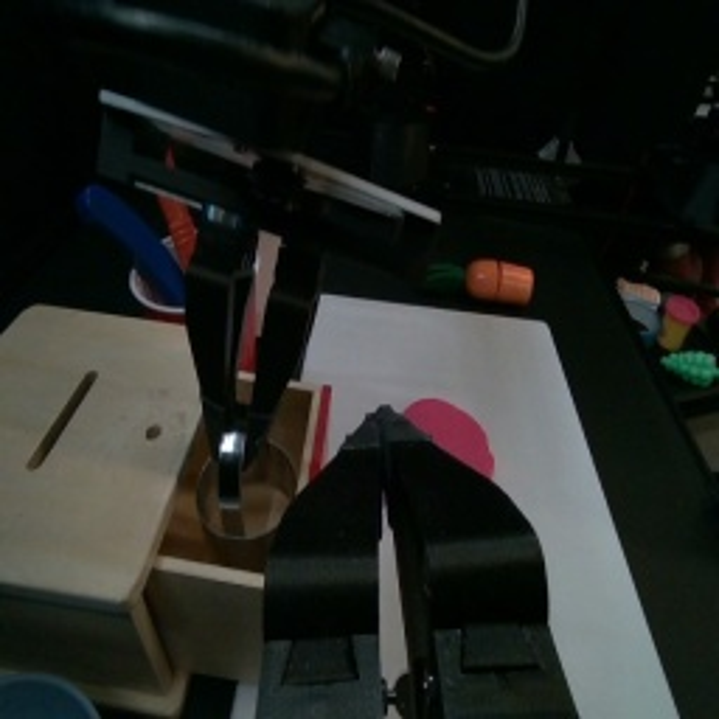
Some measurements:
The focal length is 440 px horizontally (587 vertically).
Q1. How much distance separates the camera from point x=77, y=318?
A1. About 29.5 cm.

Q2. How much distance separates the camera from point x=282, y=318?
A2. About 19.6 cm.

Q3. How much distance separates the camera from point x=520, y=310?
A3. About 51.0 cm.

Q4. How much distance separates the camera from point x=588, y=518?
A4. About 34.5 cm.

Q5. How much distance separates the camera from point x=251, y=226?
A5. About 18.2 cm.

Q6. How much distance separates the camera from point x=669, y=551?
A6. About 33.1 cm.

